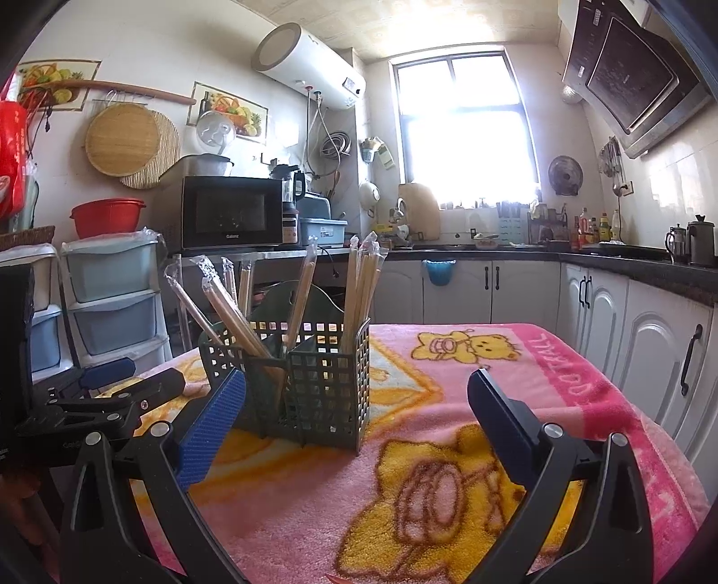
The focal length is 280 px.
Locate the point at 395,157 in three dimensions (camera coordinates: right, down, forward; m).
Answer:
(0.327, -1.151, 2.089)

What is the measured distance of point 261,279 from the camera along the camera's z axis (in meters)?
1.539

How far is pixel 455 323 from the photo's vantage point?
1.530m

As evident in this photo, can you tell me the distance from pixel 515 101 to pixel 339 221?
1.889 metres

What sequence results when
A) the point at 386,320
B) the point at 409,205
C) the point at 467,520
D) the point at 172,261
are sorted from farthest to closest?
the point at 409,205 > the point at 386,320 > the point at 172,261 > the point at 467,520

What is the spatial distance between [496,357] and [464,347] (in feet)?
0.260

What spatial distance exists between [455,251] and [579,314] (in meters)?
0.770

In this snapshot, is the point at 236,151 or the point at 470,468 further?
the point at 236,151

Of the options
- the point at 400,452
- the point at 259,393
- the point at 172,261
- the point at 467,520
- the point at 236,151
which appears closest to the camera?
the point at 467,520

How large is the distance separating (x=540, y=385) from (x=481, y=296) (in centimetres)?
120.4

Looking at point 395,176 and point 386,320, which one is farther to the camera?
point 395,176

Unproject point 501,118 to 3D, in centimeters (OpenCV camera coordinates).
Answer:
(120.5, -146.8, 170.6)

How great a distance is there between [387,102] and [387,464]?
264.0 centimetres

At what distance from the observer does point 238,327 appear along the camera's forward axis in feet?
0.762

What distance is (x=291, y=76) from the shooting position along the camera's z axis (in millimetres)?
1308

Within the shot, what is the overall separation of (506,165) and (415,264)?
3.943 ft

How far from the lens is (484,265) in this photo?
1397 mm

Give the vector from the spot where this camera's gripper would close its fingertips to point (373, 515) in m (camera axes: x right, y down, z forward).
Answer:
(0.012, 0.130, 0.030)

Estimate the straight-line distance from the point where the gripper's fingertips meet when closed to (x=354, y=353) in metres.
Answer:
0.095

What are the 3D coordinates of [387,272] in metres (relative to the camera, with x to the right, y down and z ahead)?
(0.187, -0.139, 1.681)

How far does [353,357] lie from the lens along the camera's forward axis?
222 mm

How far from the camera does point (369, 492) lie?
0.184m

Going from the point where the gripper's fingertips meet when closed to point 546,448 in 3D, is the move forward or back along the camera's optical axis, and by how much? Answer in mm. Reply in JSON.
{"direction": "back", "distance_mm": 73}

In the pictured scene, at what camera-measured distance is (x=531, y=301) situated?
1.288 m

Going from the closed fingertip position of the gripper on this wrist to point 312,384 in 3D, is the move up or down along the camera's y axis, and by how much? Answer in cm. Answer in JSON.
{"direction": "down", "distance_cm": 4.4}

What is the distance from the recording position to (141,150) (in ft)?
2.541
